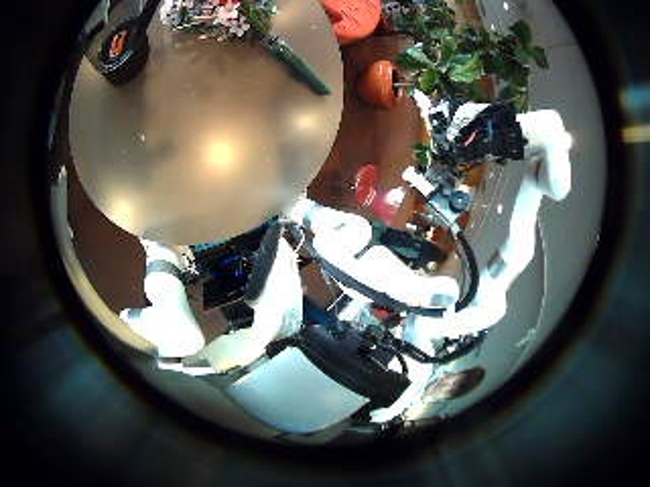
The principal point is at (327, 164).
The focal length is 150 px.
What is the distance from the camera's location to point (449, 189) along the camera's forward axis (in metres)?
0.208

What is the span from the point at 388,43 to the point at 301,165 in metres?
3.569

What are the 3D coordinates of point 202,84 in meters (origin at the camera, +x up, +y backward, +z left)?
(0.174, -0.245, 0.271)

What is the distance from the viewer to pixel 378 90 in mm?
1626

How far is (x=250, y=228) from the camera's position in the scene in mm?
384

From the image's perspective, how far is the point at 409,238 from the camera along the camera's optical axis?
7.175 ft

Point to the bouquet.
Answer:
(230,21)

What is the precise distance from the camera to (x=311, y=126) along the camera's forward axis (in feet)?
1.638

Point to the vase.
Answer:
(122, 45)

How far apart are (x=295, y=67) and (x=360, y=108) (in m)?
1.820

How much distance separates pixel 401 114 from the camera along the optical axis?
3352 millimetres

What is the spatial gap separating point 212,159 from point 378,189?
296.1 cm

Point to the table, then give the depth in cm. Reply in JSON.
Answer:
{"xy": [204, 143], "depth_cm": 27.5}

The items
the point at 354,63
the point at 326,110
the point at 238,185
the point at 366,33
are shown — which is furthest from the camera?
the point at 354,63

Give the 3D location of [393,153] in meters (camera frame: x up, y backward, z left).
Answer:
(0.259, -3.238, -1.443)

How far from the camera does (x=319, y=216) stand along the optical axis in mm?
432

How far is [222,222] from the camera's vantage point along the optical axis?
32.3cm

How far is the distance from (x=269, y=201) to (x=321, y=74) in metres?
0.457

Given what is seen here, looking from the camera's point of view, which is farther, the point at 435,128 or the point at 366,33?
the point at 366,33

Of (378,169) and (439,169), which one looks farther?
(378,169)
